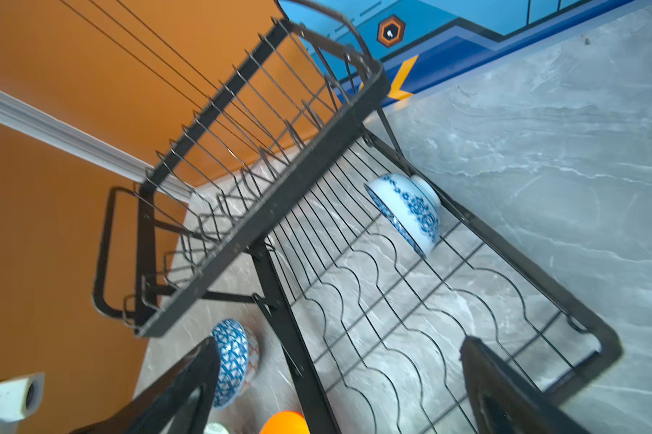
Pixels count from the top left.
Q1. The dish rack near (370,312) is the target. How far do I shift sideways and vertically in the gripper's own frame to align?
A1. right 0.05 m, down 0.20 m

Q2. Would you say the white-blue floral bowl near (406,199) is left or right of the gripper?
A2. right

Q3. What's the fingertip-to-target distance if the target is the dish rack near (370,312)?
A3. 0.28 m

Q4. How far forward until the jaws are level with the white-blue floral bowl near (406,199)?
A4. 0.18 m

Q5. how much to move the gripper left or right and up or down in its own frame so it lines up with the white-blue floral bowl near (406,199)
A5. right 0.08 m, down 0.02 m

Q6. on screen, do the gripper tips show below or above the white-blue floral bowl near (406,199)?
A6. below

